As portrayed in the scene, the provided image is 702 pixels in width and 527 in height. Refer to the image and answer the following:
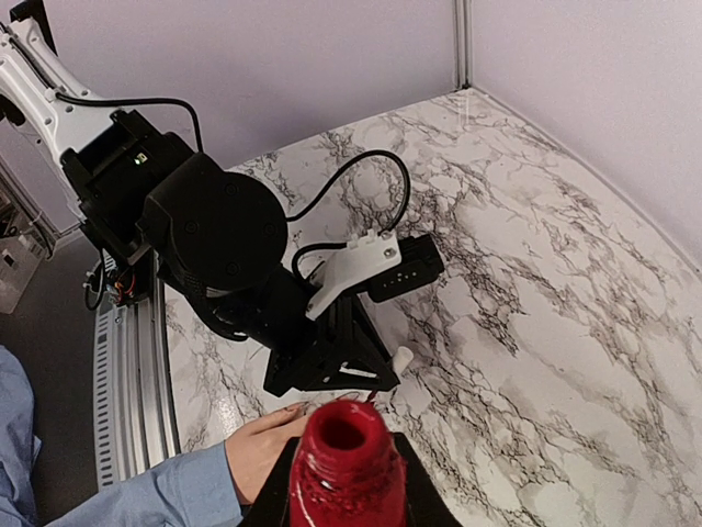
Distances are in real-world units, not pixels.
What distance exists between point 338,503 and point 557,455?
349 mm

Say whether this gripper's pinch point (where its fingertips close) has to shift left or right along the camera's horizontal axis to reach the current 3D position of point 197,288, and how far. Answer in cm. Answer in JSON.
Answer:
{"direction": "left", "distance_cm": 6.9}

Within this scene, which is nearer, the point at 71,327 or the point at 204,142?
the point at 71,327

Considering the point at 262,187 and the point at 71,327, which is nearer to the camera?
the point at 262,187

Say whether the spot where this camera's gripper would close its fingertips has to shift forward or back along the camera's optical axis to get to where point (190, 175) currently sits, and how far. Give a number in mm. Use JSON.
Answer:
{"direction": "forward", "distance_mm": 75}

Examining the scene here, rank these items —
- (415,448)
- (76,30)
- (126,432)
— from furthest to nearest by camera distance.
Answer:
1. (76,30)
2. (126,432)
3. (415,448)

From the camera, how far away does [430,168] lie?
59.6cm

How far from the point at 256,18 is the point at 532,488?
79.7cm

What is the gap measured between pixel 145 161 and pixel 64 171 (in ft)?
0.192

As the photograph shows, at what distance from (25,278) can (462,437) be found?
0.850m

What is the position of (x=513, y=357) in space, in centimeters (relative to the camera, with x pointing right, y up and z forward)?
(18.6, -10.5, 37.2)

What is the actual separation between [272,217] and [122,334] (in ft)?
1.448

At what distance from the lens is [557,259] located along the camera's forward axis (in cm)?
43.9

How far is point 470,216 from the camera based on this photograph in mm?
513

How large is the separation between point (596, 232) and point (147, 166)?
54.1 centimetres

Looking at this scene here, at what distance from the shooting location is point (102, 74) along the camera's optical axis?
0.536 metres

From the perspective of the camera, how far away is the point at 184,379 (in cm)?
42.3

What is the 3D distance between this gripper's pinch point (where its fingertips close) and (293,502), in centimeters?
3.3

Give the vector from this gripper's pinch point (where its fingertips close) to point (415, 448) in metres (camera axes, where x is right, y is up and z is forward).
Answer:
(0.070, -0.131, 0.240)

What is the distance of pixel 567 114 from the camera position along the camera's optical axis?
56.3 cm

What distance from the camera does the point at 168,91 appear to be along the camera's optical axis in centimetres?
61.4

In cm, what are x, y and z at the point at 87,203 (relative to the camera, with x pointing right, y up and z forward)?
(-16.2, 3.6, 20.3)

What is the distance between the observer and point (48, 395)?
433 mm

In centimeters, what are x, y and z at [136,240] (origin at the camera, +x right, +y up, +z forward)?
(-13.2, 1.2, 22.0)

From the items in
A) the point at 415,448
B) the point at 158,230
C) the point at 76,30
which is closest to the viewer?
the point at 158,230

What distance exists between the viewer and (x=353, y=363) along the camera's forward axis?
289 mm

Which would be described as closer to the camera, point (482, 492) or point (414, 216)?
point (482, 492)
